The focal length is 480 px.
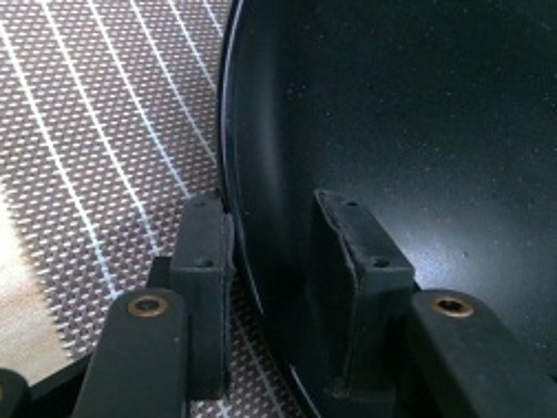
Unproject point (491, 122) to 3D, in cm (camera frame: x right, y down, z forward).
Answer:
(7.5, -3.1, 17.9)

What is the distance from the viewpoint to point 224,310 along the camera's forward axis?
77 mm

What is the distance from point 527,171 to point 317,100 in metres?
0.09

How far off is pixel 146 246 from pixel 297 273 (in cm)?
3.5

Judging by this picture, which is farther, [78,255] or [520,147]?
[520,147]

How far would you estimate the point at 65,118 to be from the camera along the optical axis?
0.357 feet

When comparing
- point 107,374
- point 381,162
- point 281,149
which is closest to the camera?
point 107,374

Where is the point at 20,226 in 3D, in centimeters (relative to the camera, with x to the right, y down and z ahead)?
(-5.4, 0.4, 9.5)

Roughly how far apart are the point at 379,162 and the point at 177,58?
0.217ft

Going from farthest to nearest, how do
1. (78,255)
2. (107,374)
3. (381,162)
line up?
(381,162) → (78,255) → (107,374)

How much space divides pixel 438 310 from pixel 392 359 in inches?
0.52

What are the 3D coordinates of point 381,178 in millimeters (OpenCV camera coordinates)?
(30, -9, 144)

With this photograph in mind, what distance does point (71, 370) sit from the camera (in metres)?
0.07

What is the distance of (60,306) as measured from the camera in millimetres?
93

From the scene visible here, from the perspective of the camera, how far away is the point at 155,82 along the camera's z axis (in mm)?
127

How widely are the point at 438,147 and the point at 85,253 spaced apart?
11.8cm

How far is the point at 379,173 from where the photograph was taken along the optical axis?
144mm

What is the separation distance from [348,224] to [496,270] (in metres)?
0.09

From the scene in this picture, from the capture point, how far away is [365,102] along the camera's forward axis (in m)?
0.15

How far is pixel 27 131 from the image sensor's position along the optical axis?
10.3 centimetres

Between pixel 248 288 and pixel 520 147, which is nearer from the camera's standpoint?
pixel 248 288

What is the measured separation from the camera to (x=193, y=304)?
0.07m
